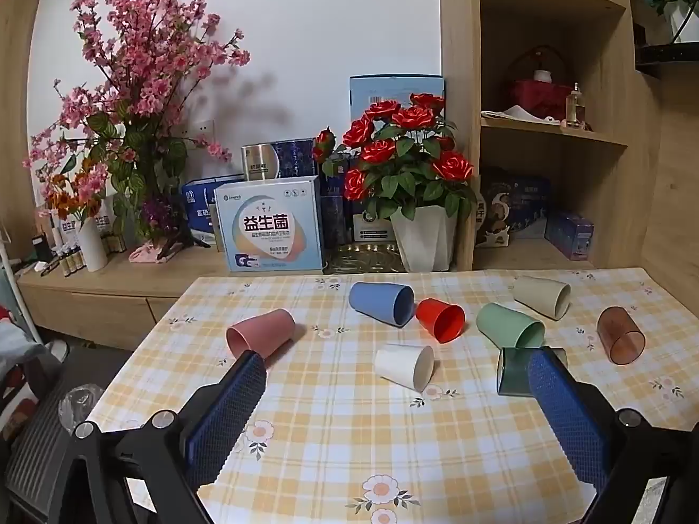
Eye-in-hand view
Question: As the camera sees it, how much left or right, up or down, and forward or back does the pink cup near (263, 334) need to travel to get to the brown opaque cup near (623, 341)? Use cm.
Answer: right 58.3 centimetres, then down 2.4 centimetres, then back 2.0 centimetres

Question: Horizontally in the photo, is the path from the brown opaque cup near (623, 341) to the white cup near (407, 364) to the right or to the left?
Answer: left

